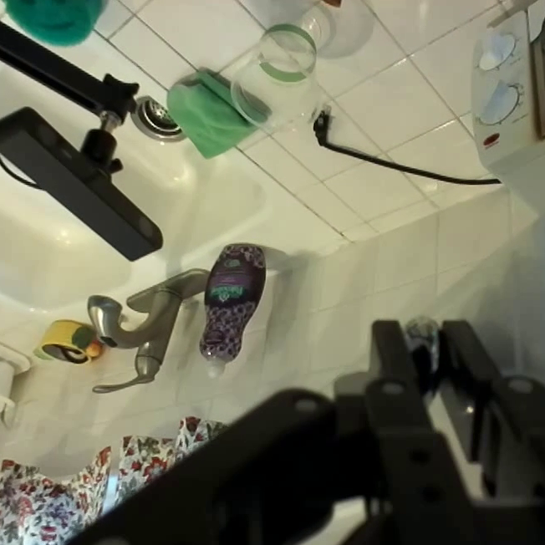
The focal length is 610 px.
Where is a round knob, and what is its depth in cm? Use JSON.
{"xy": [500, 106], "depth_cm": 56.6}
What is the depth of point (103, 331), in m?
0.989
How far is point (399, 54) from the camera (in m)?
0.703
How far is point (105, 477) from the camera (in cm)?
105.7
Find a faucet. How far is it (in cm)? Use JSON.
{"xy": [158, 300], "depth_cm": 123.9}
